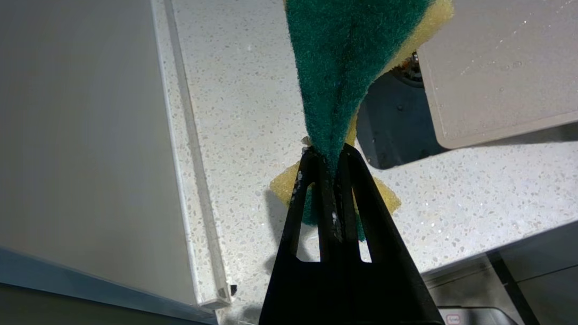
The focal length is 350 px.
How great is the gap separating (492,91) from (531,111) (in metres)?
0.04

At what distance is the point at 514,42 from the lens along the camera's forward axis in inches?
12.25

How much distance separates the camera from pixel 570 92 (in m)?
0.29

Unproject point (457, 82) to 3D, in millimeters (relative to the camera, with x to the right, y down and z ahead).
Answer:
(164, -78, 332)

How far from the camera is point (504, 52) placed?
1.032ft

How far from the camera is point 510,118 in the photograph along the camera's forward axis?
0.31 metres

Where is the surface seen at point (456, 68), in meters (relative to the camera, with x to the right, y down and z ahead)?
(0.164, -0.092, 0.334)

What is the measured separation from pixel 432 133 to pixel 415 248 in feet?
0.40

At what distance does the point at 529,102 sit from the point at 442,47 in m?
0.10

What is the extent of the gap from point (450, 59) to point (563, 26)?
93 millimetres

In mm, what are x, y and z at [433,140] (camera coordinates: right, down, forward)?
(145, -22, 344)

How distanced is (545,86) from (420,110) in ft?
0.36

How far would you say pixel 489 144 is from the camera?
33.4 cm

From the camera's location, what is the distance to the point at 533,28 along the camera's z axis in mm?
305

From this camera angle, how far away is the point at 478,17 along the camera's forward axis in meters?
0.33

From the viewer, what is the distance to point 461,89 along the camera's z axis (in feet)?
1.08

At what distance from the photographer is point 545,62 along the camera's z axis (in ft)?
0.98
